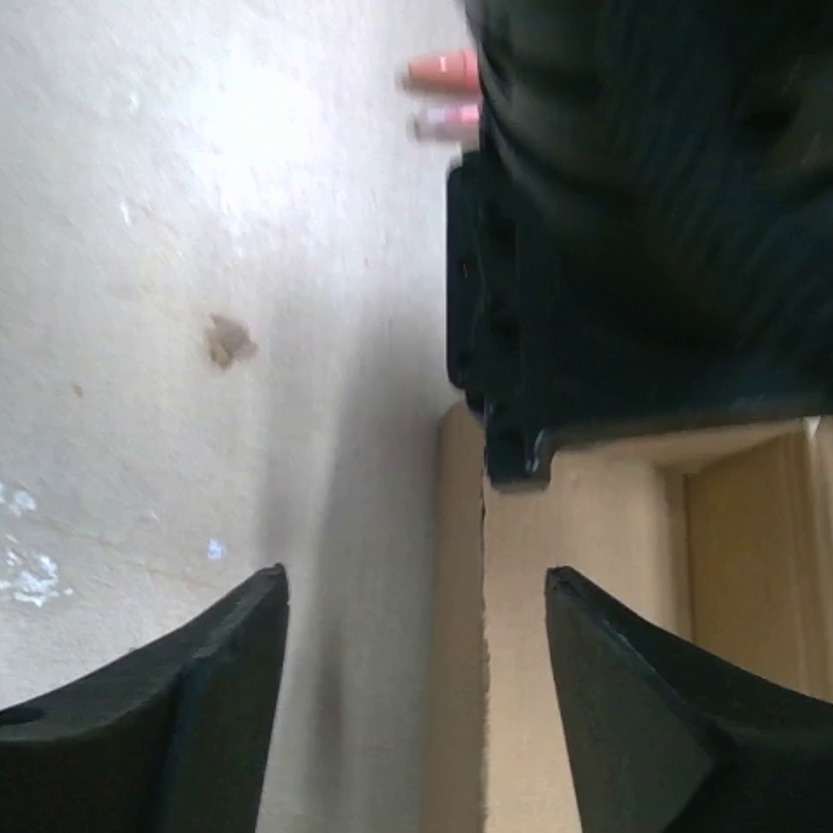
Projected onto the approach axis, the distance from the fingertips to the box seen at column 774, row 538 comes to 53 millimetres.
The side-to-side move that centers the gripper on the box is 110 millimetres right.
